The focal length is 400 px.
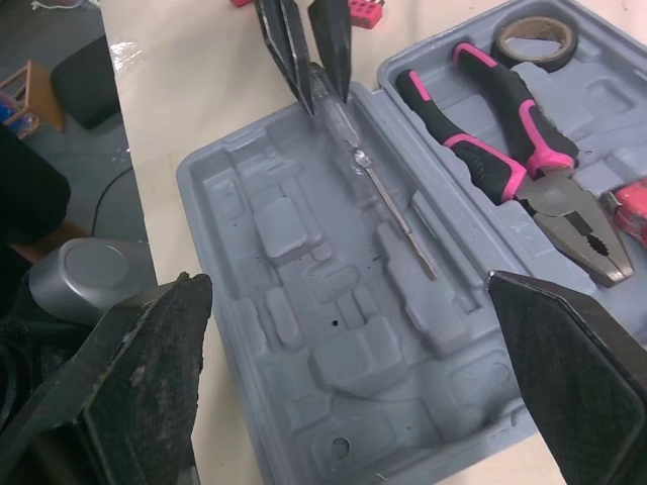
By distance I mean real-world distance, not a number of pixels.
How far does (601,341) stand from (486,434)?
0.087 meters

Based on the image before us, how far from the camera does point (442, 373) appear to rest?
155 millimetres

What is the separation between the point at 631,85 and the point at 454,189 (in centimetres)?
11.0

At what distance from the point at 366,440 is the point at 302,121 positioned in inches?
6.63

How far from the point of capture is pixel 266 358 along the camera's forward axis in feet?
0.567

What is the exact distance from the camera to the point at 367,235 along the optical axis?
19.1 centimetres

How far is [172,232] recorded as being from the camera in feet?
0.751

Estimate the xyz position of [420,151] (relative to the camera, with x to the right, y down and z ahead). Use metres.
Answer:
(0.047, -0.046, 0.196)

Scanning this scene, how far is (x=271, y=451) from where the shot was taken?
0.150 meters

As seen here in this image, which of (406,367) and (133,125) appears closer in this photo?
(406,367)

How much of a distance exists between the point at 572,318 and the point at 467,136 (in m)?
0.146

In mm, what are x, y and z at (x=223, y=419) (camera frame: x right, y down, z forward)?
(-44, 77, 172)

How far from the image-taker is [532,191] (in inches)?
6.97

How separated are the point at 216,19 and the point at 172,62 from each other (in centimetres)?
5.4

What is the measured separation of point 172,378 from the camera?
73mm

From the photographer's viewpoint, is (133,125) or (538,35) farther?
(133,125)

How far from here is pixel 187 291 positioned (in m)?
0.086

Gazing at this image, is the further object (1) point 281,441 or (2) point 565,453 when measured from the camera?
(1) point 281,441

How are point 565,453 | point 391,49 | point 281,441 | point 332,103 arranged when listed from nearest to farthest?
point 565,453 < point 281,441 < point 332,103 < point 391,49

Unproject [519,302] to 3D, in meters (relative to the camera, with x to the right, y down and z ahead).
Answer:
(0.042, 0.013, 0.085)

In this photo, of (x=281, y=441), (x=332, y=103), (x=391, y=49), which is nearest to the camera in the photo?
(x=281, y=441)

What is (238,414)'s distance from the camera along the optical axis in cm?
17.2

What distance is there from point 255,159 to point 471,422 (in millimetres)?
173
